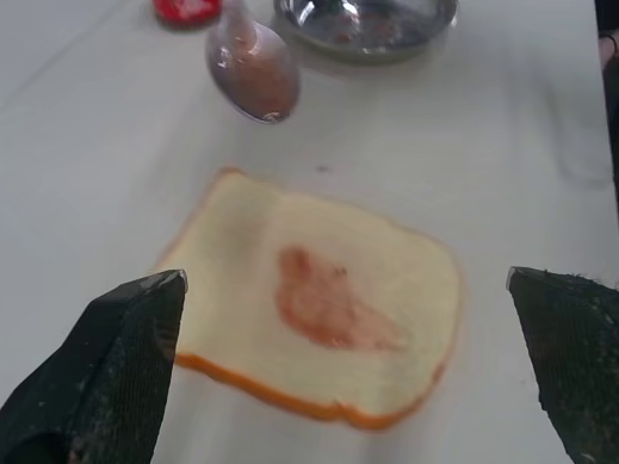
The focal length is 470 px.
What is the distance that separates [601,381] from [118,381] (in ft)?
0.237

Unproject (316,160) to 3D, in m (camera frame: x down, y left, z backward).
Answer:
(-0.043, -0.004, -0.287)

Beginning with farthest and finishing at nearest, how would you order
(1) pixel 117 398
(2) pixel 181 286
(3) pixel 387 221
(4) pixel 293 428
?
(3) pixel 387 221 > (4) pixel 293 428 > (2) pixel 181 286 > (1) pixel 117 398

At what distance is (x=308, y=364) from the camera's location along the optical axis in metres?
0.205

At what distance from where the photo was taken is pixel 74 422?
57 mm

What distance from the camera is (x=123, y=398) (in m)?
0.068

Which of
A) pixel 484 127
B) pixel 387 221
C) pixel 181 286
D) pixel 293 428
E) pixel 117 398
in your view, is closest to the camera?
pixel 117 398

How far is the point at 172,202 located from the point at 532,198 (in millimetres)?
207

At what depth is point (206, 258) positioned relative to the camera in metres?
0.241

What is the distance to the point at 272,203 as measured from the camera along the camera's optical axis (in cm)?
26.1

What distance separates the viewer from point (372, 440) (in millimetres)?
189

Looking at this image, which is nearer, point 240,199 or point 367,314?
point 367,314

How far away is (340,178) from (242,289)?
3.64 inches

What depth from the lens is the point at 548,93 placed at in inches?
13.07

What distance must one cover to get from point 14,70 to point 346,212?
284 millimetres

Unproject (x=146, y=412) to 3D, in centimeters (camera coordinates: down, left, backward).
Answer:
(3.0, 2.7, -7.6)

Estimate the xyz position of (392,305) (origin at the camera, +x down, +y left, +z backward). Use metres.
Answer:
(0.035, -0.039, -0.221)

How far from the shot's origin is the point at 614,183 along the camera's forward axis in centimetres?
28.3

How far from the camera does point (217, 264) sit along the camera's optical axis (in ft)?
0.782

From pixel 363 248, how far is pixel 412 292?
0.115 ft

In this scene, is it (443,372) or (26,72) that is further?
(26,72)

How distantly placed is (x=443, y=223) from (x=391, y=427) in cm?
11.6

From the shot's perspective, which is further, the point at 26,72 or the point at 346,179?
the point at 26,72
